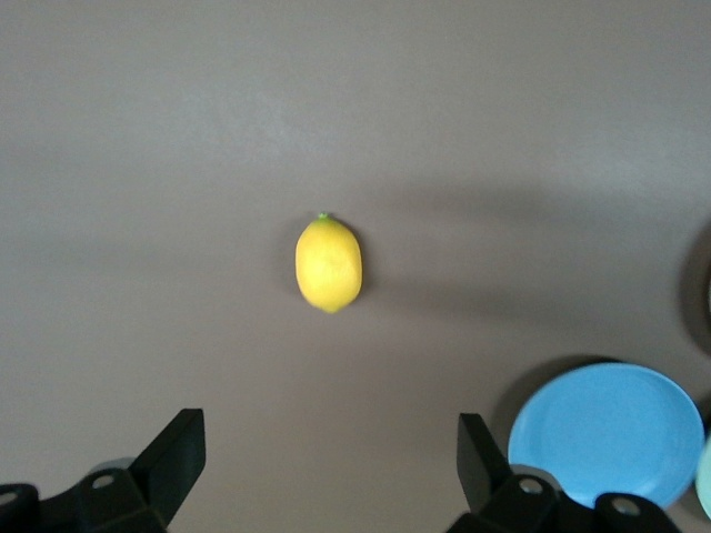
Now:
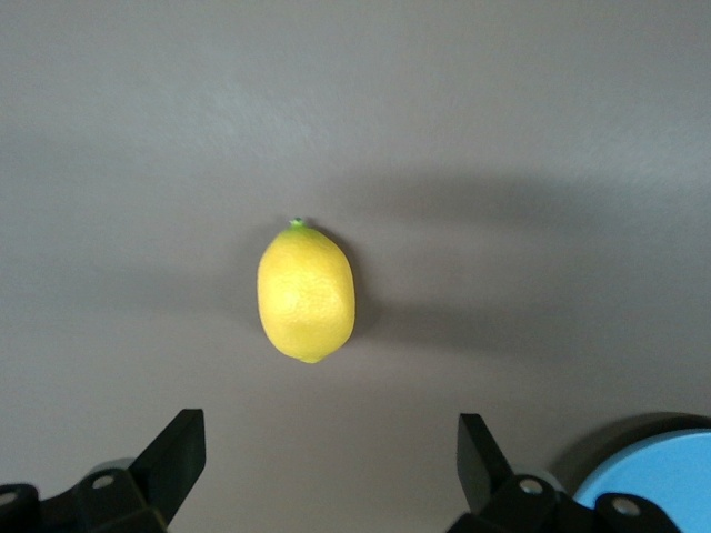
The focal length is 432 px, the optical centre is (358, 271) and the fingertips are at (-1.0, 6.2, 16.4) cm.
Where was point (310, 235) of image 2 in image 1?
[332, 226]
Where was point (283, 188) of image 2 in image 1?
[312, 191]
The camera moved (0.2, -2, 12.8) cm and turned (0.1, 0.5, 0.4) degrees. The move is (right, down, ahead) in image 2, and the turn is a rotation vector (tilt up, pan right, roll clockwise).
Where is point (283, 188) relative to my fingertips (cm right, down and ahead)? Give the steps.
Match in image 1: (312, 191)
Lens distortion: small
Without the rotation = (312, 191) rotated by (-0.1, -0.5, -0.4) degrees = (308, 192)
Shift in x = 308 - 283 = 25 px
Pixels from centre = 308 - 358 = -50 px
Depth = (focal length · move right - pixels from centre · move ahead) / shift = (432 · 0.2 - (-50) · 12.8) / 25 = (86.4 - (-640)) / 25 = 726.4 / 25 = 29.1 cm
Right of the camera = (x - centre x) · depth / focal length = (283 - 358) · 29.1 / 432 = -5.1 cm
Down from the camera = (y - centre y) · depth / focal length = (188 - 271) · 29.1 / 432 = -5.6 cm
From the fingertips = (right, down, depth) - fingertips = (-5.1, -5.6, 29.1) - (-1.0, 6.2, 16.4) = (-4.1, -11.8, 12.7) cm
Between the fingers? no
